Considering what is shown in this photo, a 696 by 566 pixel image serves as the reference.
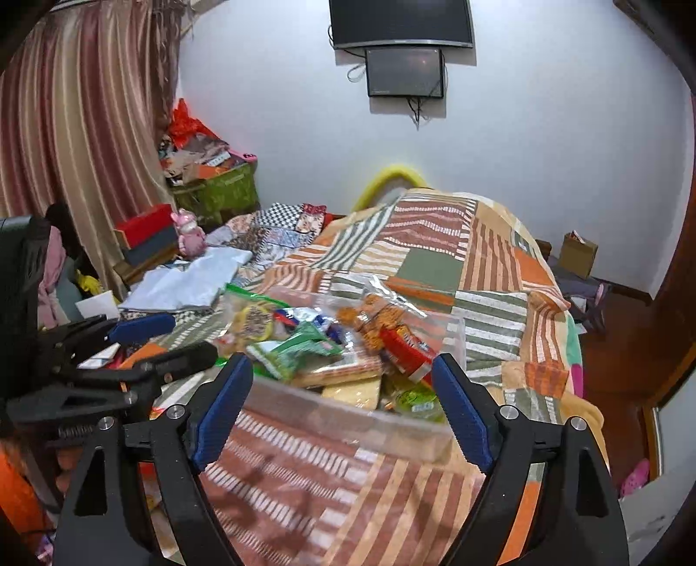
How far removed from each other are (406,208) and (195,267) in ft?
2.421

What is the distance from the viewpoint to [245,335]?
25.4cm

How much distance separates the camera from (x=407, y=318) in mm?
316

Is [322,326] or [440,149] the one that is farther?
[440,149]

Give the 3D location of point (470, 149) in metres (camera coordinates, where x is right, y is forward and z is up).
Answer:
(0.694, 1.179, 0.741)

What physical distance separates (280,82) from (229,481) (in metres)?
1.845

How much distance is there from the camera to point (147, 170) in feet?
4.266

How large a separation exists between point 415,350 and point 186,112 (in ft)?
7.714

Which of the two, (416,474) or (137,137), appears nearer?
(416,474)

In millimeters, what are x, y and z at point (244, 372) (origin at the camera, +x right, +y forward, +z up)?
(-39, 102, -34)

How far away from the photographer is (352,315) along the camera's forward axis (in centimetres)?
27.6

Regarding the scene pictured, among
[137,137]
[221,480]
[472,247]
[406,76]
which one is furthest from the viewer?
[137,137]

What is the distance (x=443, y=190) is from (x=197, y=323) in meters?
1.412

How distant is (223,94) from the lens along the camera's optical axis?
1417 millimetres

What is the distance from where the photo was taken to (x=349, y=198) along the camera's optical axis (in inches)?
64.19

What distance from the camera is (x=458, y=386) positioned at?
87 millimetres

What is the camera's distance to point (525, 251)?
0.563 m
